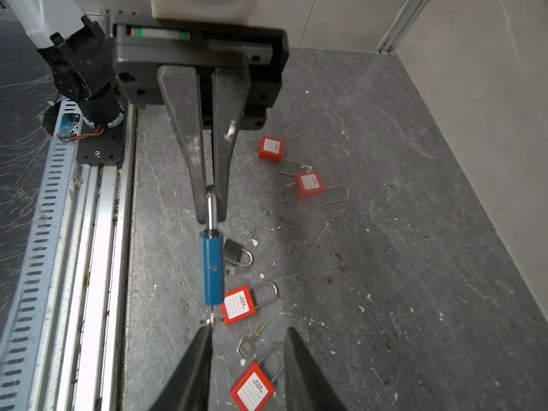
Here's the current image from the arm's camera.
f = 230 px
Could you figure out which of the point at column 336, row 47 and the point at column 171, row 277 is farther away? point at column 336, row 47
How far away from the viewer does the point at column 260, row 338 sit? Give it in cm. A rough figure will do. 33
which one closer to camera, the point at column 296, row 387 or the point at column 511, row 234? point at column 296, row 387
Which is nearer to us in this shot, the point at column 126, row 379 or the point at column 485, row 154? point at column 126, row 379
What distance is there between the point at column 260, row 338 and the point at column 511, row 234? Give it in cm. A rough figure will do. 55
